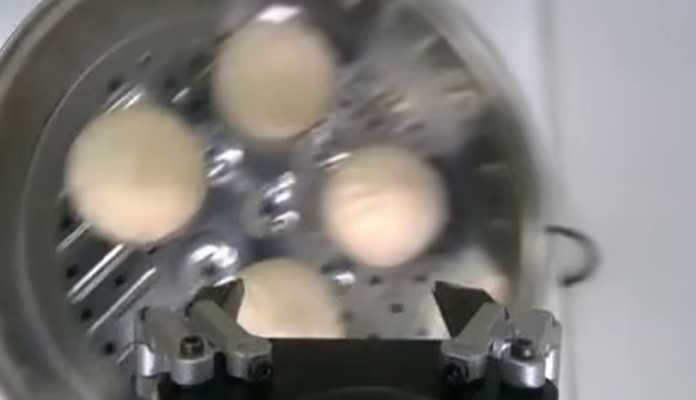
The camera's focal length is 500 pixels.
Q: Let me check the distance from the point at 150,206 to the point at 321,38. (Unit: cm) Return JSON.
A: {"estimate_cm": 14.2}
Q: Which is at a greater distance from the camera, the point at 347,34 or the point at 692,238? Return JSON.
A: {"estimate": "point at 692,238"}
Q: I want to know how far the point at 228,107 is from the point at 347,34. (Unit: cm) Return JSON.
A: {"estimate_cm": 9.5}
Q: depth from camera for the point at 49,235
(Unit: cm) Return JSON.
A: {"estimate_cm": 27.0}
